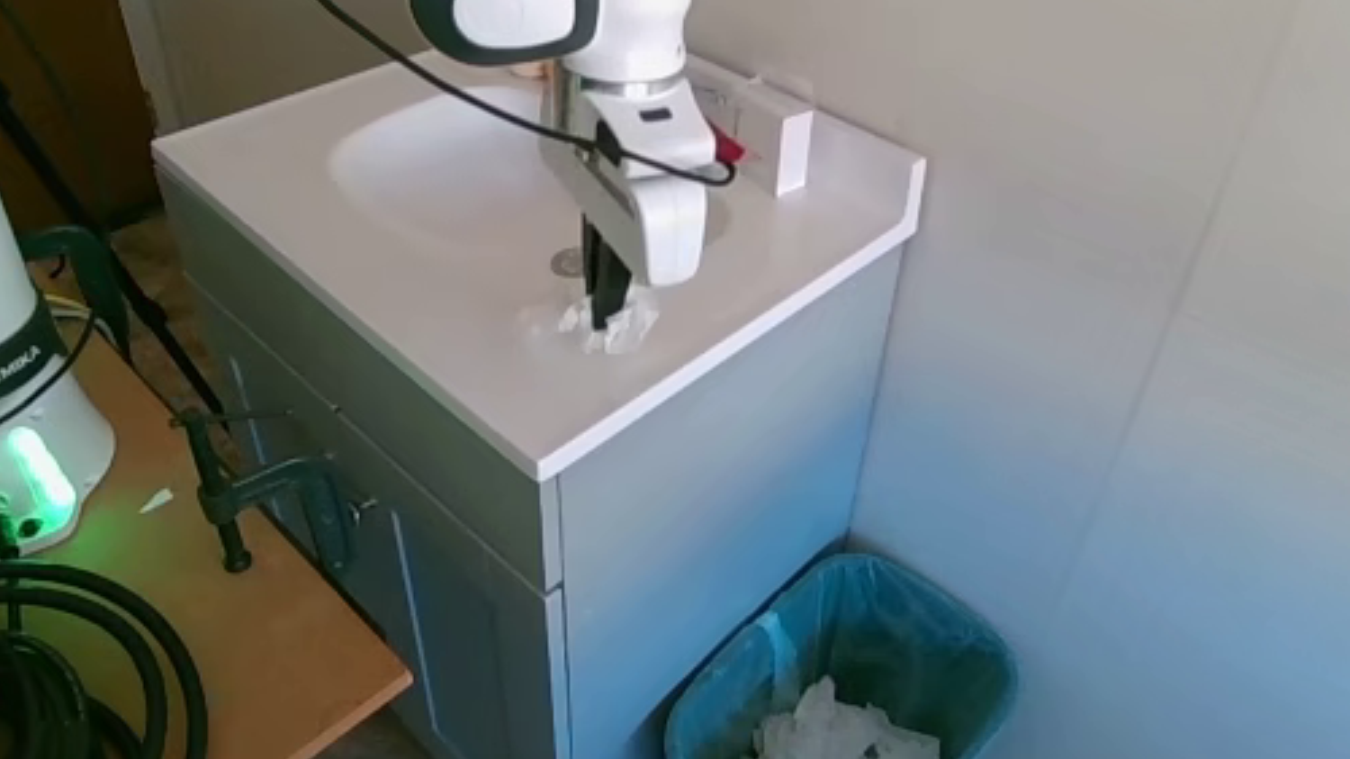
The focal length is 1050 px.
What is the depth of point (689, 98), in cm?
67.8
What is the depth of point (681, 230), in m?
0.666
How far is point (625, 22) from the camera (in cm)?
63.6
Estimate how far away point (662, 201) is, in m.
0.653
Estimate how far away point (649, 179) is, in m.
0.652
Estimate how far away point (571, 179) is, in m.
0.768
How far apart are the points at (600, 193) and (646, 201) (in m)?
0.081
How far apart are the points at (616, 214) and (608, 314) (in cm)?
12.1
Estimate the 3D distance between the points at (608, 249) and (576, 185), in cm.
5.4
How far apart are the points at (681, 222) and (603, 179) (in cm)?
7.9
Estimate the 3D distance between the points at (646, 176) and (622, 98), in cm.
5.2
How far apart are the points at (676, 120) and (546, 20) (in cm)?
10.3
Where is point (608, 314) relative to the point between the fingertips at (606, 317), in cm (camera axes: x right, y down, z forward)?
0.3, -0.3, -1.3
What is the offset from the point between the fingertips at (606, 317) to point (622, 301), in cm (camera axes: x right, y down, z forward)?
1.3, -1.3, -1.7
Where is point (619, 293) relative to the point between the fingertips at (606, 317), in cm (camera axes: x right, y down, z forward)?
1.2, -1.9, -2.5
